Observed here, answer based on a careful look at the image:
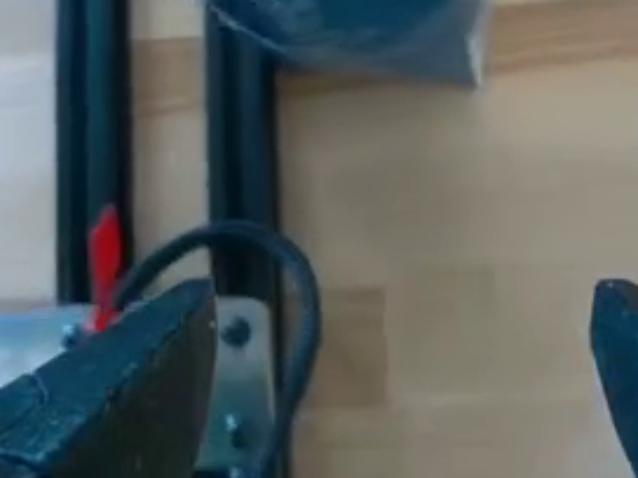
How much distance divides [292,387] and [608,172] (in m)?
0.124

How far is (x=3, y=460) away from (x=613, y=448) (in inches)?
8.77

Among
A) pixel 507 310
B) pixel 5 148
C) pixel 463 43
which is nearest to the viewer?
pixel 463 43

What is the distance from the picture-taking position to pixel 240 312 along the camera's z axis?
0.817ft

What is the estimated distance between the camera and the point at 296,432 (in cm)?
26.3

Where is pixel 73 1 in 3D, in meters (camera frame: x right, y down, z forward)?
(-0.091, -0.089, 0.278)

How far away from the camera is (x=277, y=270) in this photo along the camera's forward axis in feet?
0.861

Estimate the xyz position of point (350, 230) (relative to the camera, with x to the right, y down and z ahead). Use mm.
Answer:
(11, -3, 262)

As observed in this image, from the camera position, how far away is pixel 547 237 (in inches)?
9.79

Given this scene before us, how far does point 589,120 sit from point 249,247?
0.395ft

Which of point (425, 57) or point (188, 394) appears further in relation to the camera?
point (425, 57)

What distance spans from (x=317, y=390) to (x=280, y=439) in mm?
24

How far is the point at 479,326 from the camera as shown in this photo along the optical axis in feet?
0.827

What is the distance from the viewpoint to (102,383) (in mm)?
74

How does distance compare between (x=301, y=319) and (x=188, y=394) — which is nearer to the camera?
(x=188, y=394)

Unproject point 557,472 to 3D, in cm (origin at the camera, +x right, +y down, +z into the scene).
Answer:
(7.6, 7.4, 24.6)

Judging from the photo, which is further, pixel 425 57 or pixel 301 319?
pixel 301 319

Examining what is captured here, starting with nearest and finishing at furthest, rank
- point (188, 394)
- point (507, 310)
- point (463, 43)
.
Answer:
point (188, 394), point (463, 43), point (507, 310)

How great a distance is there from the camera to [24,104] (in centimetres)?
28.9

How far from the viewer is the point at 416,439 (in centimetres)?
25.5

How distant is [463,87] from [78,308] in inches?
5.97

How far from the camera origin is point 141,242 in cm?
27.6

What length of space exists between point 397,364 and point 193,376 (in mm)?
168
